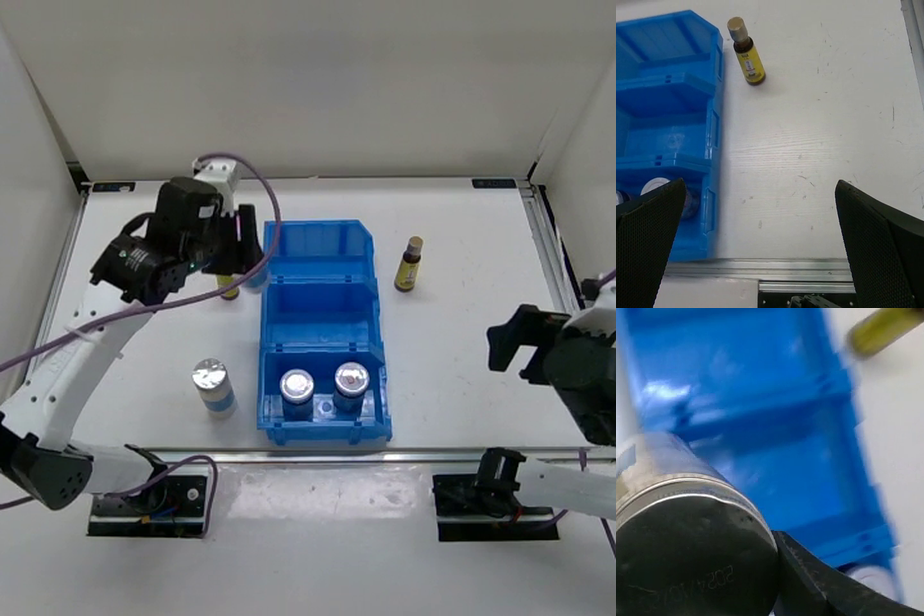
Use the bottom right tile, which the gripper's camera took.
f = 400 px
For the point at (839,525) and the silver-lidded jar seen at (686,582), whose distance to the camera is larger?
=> point at (839,525)
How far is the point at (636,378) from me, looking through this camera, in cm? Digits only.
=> 32.0
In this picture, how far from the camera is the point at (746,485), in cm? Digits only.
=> 45.8
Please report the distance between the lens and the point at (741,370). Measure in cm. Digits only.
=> 47.1
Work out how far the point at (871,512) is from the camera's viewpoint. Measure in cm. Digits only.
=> 45.3
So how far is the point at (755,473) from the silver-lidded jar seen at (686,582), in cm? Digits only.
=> 35.2
